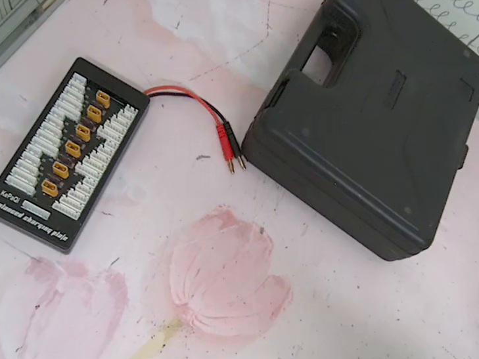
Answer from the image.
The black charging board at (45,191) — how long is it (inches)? approximately 5.5 inches
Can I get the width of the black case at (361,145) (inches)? approximately 7.4 inches
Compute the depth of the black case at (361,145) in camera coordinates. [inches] approximately 15.2 inches
